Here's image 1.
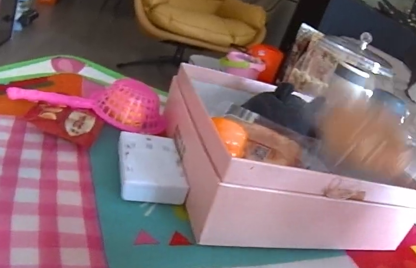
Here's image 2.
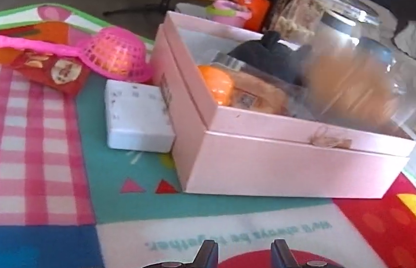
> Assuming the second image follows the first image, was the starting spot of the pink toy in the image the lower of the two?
yes
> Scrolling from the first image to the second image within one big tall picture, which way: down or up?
down
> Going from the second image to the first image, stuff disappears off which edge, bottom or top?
bottom
